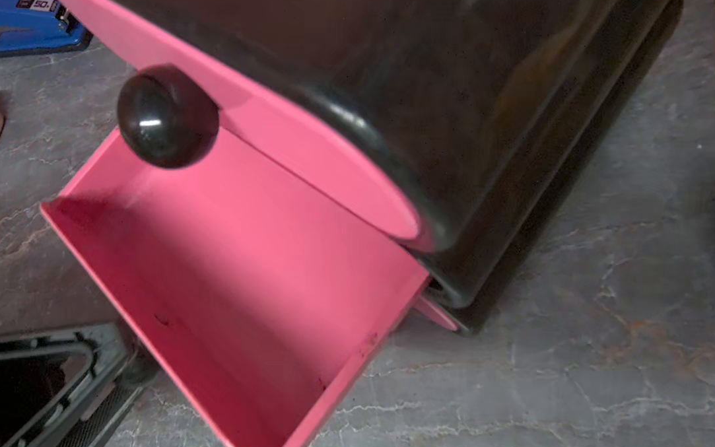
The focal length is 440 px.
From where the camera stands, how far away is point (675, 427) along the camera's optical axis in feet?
0.652

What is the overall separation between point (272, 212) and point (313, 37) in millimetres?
127

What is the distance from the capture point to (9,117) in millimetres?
447

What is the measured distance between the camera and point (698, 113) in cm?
25.3

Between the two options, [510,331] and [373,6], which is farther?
[510,331]

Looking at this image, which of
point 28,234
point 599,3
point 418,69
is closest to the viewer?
point 418,69

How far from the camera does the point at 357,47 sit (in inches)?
3.63

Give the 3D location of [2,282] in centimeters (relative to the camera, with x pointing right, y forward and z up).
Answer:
(-29.0, 36.2, -4.7)

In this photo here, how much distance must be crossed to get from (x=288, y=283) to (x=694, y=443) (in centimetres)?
19.7

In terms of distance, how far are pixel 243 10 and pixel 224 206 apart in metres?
0.131

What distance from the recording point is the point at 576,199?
25.4cm

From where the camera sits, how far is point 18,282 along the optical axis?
0.357 metres

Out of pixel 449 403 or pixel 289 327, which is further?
pixel 449 403

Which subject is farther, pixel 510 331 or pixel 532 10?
pixel 510 331

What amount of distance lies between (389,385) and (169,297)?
124 mm

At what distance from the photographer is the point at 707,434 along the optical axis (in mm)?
195

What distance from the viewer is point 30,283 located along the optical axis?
0.354 m

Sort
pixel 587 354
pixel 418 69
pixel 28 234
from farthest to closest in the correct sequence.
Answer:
pixel 28 234, pixel 587 354, pixel 418 69

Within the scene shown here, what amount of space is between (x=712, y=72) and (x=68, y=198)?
13.92 inches

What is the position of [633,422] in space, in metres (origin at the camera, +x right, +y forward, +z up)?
(0.131, 0.204, -0.089)

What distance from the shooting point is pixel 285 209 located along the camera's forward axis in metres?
0.213

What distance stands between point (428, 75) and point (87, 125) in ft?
1.339

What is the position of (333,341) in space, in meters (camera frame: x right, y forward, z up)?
(-0.010, 0.181, -0.046)
